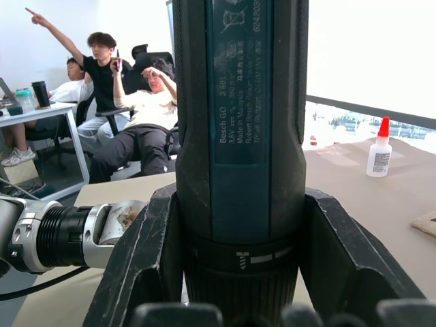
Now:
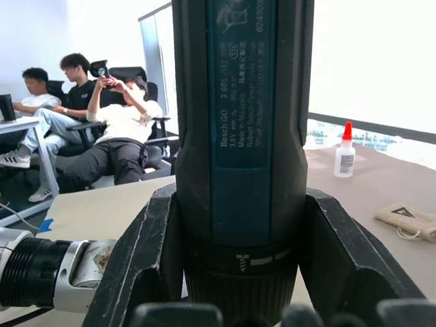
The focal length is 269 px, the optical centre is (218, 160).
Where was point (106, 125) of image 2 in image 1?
[134, 111]
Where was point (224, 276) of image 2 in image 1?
on the gripper
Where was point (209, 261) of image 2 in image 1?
on the gripper
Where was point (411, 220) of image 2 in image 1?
out of view
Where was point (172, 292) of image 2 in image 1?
on the gripper
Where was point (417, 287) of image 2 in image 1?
on the gripper
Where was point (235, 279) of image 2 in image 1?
on the gripper
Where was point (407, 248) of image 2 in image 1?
out of view
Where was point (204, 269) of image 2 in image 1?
on the gripper
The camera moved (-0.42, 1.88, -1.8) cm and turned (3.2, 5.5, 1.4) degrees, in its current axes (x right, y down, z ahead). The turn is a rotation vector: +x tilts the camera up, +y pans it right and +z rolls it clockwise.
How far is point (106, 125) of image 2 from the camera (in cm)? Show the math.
Match in image 1: (134, 111)
Lens distortion: small
Corrected for the turn = (134, 111) rotated by (-3.2, -5.5, -1.4) degrees = (105, 127)
Disparity in y = 127 - 125 = 2 px, too small to triangulate
Estimated depth ≈ 197.2 cm
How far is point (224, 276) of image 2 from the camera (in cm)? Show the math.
Match in image 1: it moves with the camera, so can't triangulate
Estimated depth ≈ 7.3 cm
